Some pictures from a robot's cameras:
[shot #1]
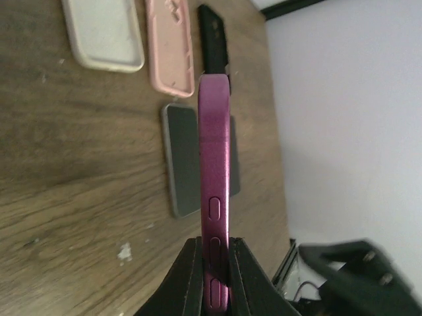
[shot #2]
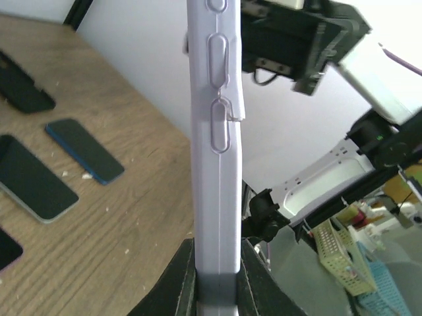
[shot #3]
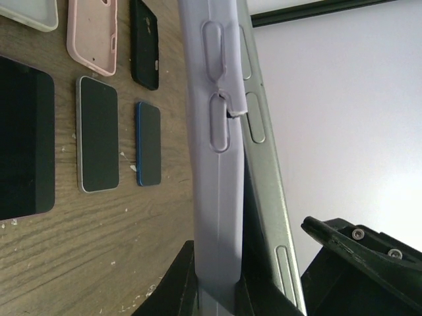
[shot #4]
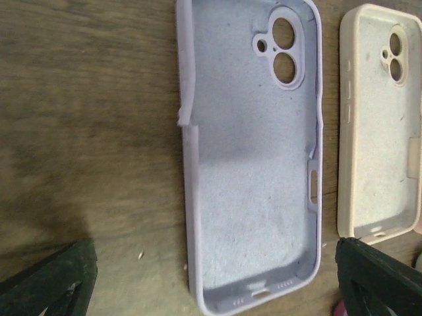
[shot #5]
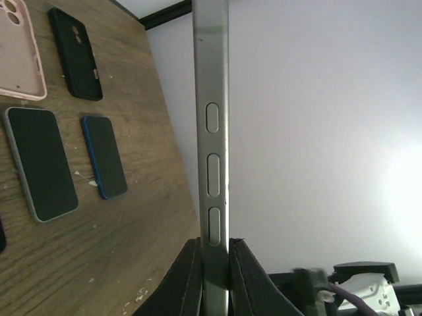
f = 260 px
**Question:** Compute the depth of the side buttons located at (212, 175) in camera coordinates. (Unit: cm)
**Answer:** 7.5

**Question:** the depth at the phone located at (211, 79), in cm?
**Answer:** 7.1

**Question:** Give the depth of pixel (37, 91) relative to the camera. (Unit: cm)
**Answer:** 35.6

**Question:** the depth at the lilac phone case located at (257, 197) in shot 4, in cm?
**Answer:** 13.2

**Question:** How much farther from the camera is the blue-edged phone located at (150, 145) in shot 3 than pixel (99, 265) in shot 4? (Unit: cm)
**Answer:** 36.3

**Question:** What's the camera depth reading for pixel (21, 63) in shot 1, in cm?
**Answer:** 19.3

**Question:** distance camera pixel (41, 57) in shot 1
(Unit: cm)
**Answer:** 20.5

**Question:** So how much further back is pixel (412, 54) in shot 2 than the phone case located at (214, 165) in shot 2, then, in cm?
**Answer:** 61.0

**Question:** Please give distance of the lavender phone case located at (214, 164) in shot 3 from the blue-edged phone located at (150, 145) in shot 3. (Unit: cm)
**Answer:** 41.7

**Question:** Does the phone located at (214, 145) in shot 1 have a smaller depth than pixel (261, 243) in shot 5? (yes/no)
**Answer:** Yes.

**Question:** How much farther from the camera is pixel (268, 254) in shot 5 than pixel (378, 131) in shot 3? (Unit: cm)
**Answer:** 12.9

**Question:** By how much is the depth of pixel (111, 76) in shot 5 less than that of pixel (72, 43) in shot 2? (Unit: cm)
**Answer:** 16.1

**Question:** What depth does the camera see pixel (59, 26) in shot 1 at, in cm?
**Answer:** 22.0

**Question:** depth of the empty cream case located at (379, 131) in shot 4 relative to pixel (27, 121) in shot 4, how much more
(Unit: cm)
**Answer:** 9.0

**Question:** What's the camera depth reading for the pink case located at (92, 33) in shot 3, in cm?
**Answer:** 34.4

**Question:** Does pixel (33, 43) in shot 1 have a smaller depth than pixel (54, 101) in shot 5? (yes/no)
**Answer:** Yes.

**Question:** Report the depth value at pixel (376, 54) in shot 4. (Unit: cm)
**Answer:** 16.8

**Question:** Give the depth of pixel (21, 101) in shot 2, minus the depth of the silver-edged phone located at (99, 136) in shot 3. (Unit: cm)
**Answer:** 9.7

